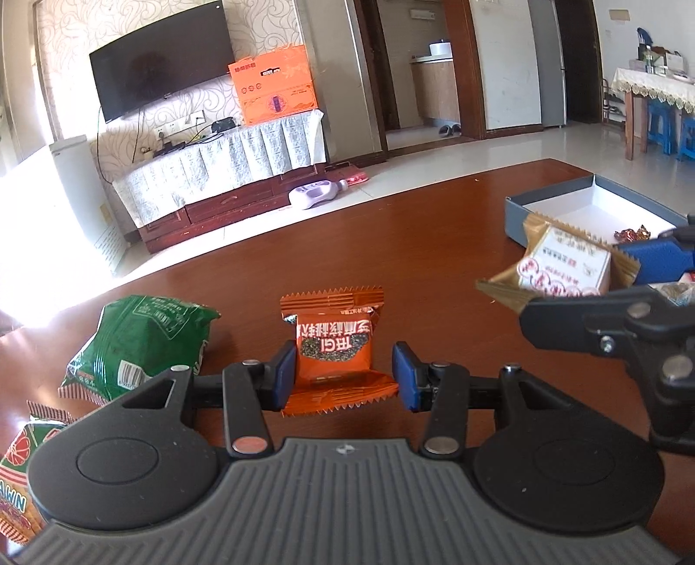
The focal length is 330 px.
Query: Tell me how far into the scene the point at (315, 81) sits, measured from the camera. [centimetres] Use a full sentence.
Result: In this image, the depth of the point at (315, 81) is roughly 197.6 centimetres.
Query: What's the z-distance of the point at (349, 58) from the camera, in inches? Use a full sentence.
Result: Measured from the camera, the point at (349, 58) is 77.1 inches away.
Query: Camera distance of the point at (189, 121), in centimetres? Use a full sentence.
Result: In camera coordinates, the point at (189, 121) has a depth of 186.9 centimetres.
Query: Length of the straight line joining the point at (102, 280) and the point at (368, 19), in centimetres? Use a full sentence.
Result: In the real scene, the point at (102, 280) and the point at (368, 19) are separated by 362.3 centimetres, point to point.
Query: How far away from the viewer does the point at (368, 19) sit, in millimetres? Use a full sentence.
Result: From the lens, the point at (368, 19) is about 2843 millimetres away.
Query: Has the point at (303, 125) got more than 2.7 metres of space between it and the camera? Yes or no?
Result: No.
